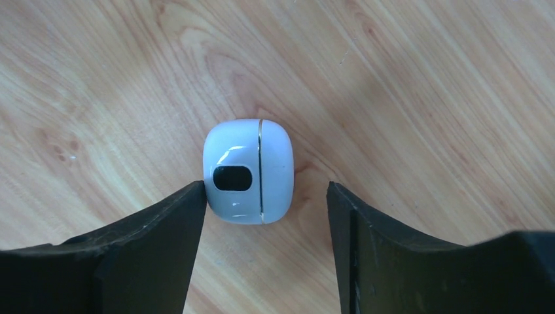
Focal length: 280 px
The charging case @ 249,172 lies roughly 2.2 cm from the fingertips.
